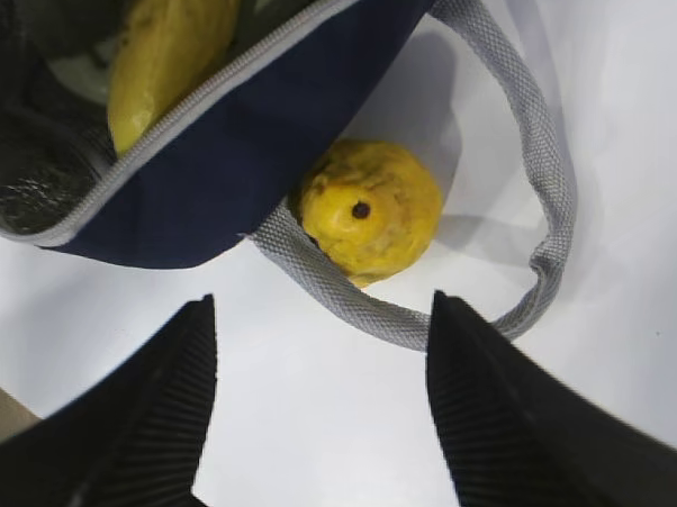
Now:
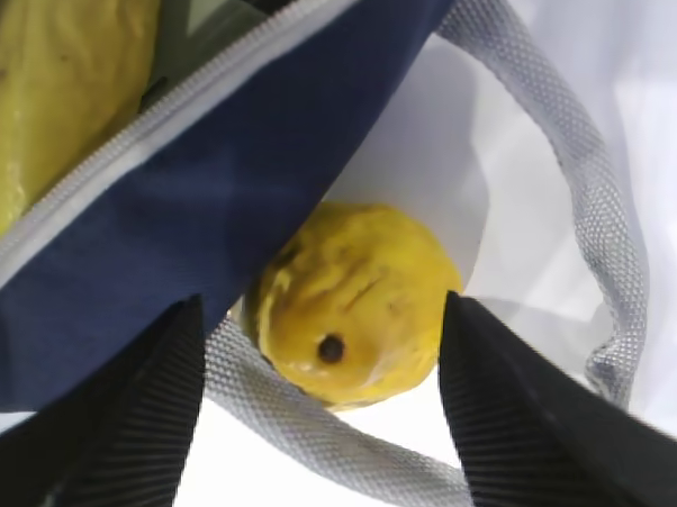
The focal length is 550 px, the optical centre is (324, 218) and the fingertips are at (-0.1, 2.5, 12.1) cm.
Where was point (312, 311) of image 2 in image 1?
[347, 188]
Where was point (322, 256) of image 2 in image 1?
[348, 165]
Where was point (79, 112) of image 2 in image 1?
[194, 51]
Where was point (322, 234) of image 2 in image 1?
[345, 153]
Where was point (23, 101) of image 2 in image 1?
[160, 40]
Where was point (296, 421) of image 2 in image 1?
[327, 277]
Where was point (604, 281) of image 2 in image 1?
[543, 197]
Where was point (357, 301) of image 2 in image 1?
[376, 187]
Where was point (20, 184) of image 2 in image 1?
[154, 97]
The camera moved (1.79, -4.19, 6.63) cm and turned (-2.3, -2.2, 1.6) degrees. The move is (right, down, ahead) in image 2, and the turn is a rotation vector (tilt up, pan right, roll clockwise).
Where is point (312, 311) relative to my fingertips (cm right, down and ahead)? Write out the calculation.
Same point in image 1: (347, 188)
Lens distortion: small
Corrected for the turn = (347, 188) rotated by (2.3, 2.2, -1.6) degrees = (367, 165)
Shift in y = 165 − 311 = -146 px
Pixels from centre = 165 − 218 = -53 px
Depth = (focal length × move down − pixels from centre × move ahead) / shift = (550 × (-4.19) − (-53) × 6.63) / (-146) = (-2304.5 − (-351.39)) / (-146) = -1953.11 / (-146) = 13.4 cm
Right of the camera = (x − centre x) × depth / focal length = (312 − 324) × 13.4 / 550 = -0.3 cm
Down from the camera = (y − centre y) × depth / focal length = (311 − 218) × 13.4 / 550 = 2.3 cm
Offset = (right, down, depth) − fingertips = (-0.3, 2.3, 13.4) − (-0.1, 2.5, 12.1) = (-0.2, -0.2, 1.3) cm
If I closed now, would that point be between the fingertips? maybe
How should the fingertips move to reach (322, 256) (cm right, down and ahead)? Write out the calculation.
Same point in image 1: (348, 165)
Lens distortion: small
Corrected for the turn = (348, 165) rotated by (2.3, 2.2, -1.6) degrees = (368, 142)
Shift in y = 142 − 256 = -114 px
Pixels from centre = 142 − 218 = -76 px
Depth = (focal length × move down − pixels from centre × move ahead) / shift = (550 × (-4.19) − (-76) × 6.63) / (-114) = (-2304.5 − (-503.88)) / (-114) = -1800.62 / (-114) = 15.8 cm
Right of the camera = (x − centre x) × depth / focal length = (322 − 324) × 15.8 / 550 = -0.1 cm
Down from the camera = (y − centre y) × depth / focal length = (256 − 218) × 15.8 / 550 = 1.1 cm
Offset = (right, down, depth) − fingertips = (-0.1, 1.1, 15.8) − (-0.1, 2.5, 12.1) = (0.0, -1.4, 3.7) cm
If I closed now, would that point be between the fingertips? no
